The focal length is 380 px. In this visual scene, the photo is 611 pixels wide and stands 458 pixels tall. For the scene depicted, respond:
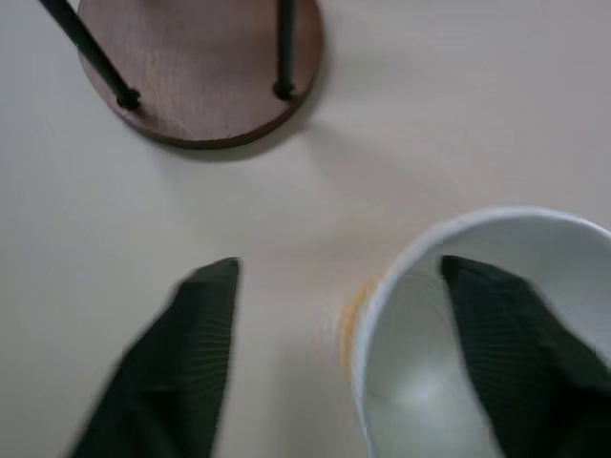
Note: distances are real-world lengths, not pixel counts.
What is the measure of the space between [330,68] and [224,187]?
7.7 cm

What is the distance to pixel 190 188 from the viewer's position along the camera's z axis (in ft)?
0.545

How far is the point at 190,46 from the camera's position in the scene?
0.547 feet

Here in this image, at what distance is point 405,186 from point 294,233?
5.6 centimetres

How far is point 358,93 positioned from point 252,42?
5.4 centimetres

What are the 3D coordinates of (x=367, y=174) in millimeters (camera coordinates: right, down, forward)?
(30, -26, 173)

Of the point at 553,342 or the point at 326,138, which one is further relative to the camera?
the point at 326,138

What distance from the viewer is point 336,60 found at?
7.11 inches

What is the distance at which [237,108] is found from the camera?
0.164m

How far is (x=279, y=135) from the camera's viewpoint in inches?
6.82

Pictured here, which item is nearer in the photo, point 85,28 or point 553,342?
point 553,342

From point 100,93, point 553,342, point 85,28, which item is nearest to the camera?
point 553,342

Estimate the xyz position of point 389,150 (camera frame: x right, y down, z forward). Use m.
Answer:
(0.041, -0.038, 0.176)

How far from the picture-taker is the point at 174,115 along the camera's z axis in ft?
0.528

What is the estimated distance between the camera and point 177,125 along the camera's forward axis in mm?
160

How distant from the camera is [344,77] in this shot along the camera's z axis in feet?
0.590

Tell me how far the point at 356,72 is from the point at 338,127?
3.0 cm

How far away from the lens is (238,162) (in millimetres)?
169

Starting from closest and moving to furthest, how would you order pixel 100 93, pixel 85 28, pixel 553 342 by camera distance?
pixel 553 342 → pixel 85 28 → pixel 100 93

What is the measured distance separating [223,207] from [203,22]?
85 millimetres

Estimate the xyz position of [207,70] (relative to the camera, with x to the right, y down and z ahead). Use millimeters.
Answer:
(-41, -71, 166)

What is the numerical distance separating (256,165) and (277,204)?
0.020 meters
